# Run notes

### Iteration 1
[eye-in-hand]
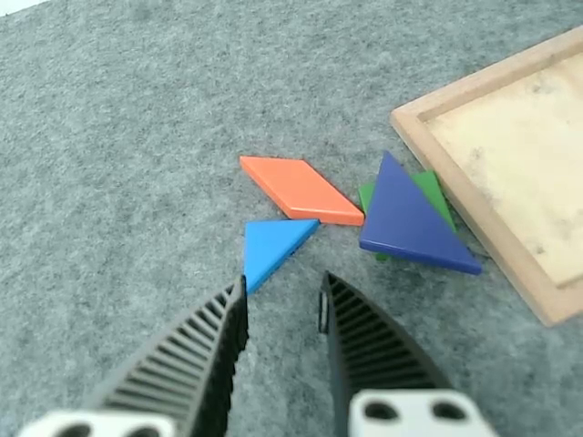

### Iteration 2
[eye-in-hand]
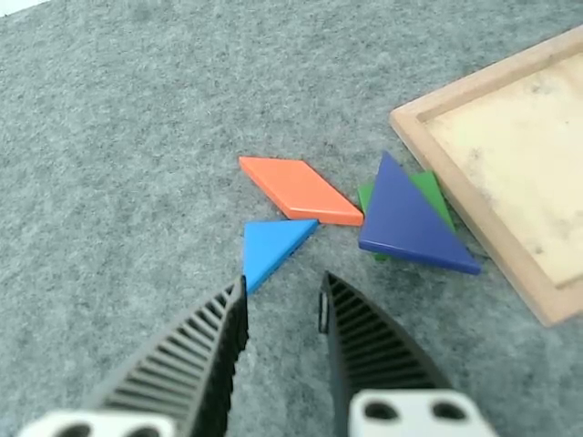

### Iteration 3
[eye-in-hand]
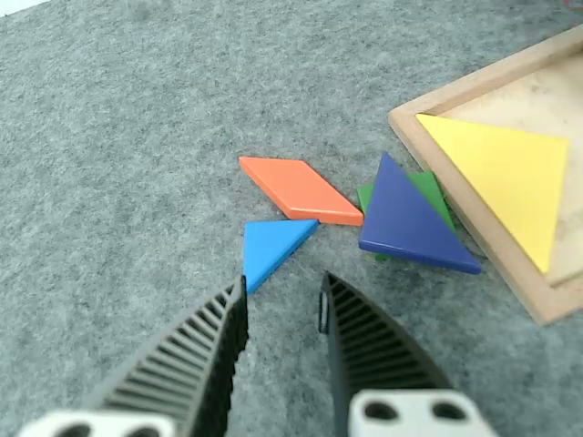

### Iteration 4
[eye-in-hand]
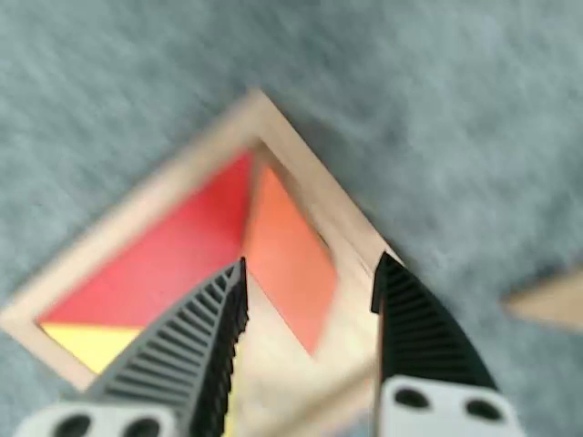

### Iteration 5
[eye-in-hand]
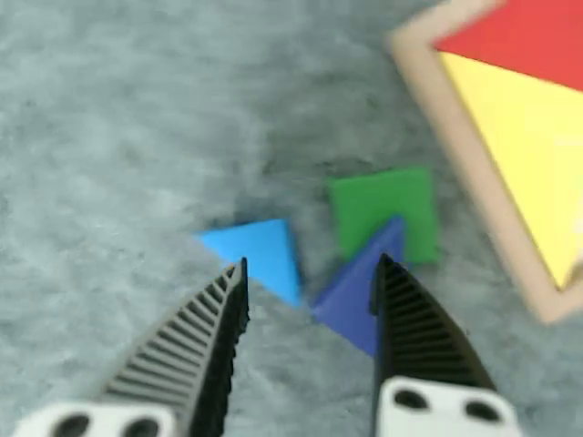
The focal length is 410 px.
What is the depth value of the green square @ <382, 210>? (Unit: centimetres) 14.4 centimeters
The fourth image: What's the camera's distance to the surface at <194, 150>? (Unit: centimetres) 12.2 centimeters
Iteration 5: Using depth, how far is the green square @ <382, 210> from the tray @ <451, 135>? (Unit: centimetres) 3.4 centimeters
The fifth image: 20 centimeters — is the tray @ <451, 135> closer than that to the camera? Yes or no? yes
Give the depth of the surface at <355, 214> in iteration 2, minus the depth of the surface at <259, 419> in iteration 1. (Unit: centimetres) 3.0 centimeters
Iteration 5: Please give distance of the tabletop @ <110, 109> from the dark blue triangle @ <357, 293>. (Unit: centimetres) 10.7 centimeters
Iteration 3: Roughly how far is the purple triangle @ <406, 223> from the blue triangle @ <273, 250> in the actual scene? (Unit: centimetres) 5.5 centimeters
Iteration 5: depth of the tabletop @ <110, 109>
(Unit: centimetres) 14.6 centimeters
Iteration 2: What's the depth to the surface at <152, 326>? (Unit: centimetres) 17.1 centimeters
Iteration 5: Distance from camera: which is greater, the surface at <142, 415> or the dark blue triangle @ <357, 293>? the dark blue triangle @ <357, 293>
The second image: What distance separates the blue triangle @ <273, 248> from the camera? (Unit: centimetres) 17.9 centimeters
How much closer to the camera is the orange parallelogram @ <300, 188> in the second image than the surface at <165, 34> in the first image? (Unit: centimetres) 6.0 centimeters
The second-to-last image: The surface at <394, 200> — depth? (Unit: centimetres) 13.0 centimeters
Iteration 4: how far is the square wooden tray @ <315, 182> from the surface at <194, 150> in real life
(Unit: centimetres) 3.7 centimeters
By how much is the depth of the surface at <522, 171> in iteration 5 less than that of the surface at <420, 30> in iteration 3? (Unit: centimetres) 8.2 centimeters
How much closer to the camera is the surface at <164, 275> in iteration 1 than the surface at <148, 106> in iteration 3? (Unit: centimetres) 5.0 centimeters
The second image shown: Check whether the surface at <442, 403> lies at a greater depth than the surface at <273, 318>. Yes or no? no
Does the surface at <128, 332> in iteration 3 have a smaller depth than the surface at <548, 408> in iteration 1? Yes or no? no
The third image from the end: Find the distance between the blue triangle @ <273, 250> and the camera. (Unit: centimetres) 17.7 centimeters
